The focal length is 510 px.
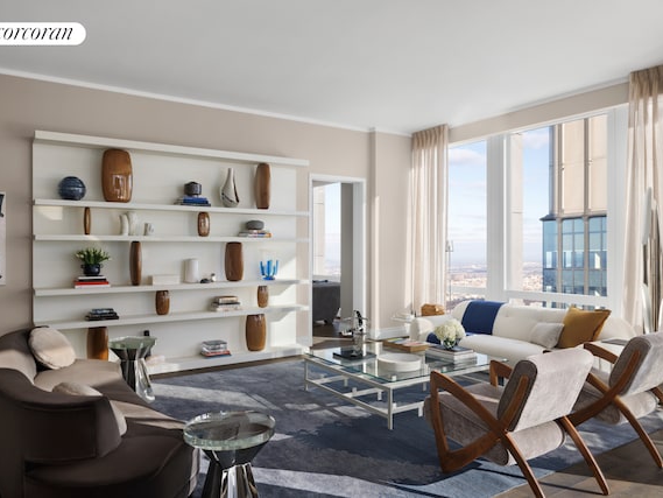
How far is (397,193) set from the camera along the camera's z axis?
24.8 ft

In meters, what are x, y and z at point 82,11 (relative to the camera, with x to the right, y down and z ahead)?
(-1.80, -1.71, 3.68)

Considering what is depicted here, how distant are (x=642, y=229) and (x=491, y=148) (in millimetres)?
2491

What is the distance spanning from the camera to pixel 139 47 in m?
4.36

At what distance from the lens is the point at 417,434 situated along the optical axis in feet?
11.9

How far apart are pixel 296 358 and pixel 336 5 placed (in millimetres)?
3952

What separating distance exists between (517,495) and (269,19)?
3543 millimetres

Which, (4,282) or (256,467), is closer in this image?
(256,467)

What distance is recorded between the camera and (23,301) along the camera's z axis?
16.2ft

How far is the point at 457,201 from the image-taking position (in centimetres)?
719

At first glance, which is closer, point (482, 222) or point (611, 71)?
point (611, 71)

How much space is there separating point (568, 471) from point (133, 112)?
5.15 m

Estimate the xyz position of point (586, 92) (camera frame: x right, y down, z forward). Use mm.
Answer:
(2735, -1674, 5473)

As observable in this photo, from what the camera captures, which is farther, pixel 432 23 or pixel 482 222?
pixel 482 222

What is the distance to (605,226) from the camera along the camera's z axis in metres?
5.50

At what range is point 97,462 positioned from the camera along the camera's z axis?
7.22 ft

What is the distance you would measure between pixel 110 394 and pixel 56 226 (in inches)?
99.6

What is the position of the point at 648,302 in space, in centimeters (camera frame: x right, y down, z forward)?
(257, 43, 413)

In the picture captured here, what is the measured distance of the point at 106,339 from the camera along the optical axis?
5.11m

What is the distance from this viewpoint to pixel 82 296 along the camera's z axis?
519 cm

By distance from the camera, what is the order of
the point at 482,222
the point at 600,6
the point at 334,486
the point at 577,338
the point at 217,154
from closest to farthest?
the point at 334,486 < the point at 600,6 < the point at 577,338 < the point at 217,154 < the point at 482,222

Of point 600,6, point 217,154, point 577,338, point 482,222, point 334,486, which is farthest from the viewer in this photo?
point 482,222

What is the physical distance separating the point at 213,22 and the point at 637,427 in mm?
4020
